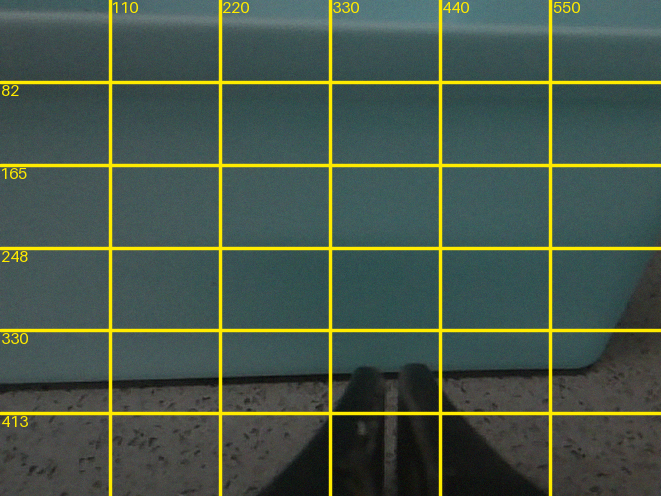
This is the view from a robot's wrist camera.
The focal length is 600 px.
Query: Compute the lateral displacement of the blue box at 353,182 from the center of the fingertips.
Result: Relative to the jaws, the side-to-side position of the blue box at 353,182 is 0.007 meters left.
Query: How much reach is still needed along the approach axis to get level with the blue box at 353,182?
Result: In the pointing direction, the distance still to close between the jaws and the blue box at 353,182 is 0.035 meters.
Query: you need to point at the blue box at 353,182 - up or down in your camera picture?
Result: To point straight at the blue box at 353,182, the robot's hand shifts in its camera picture up.
